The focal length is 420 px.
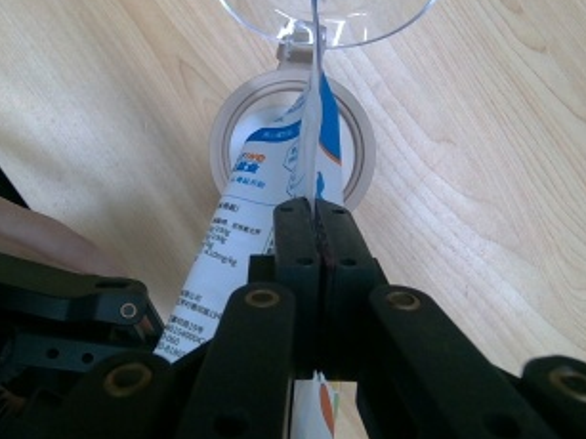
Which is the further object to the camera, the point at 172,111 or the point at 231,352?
the point at 172,111

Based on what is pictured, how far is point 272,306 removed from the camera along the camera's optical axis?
0.073 meters

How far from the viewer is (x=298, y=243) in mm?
92

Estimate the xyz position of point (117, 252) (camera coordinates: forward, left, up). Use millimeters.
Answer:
(276, 119, -23)

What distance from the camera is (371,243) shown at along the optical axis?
295 mm

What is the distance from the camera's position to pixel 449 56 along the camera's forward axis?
0.298 metres

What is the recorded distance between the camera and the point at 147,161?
0.276m

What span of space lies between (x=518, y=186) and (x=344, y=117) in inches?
7.00

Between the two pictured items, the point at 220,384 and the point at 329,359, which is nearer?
the point at 220,384

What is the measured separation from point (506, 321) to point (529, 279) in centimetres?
3.5

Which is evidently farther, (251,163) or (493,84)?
(493,84)

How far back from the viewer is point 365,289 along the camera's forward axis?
82mm

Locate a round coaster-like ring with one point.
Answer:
(361, 146)

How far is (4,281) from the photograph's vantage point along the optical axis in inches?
4.41

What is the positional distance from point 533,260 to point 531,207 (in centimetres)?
3.9

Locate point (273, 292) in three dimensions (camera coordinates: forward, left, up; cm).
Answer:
(7.6, 0.4, -1.3)

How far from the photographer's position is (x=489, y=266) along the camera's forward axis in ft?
1.005

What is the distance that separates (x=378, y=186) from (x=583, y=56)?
0.180m
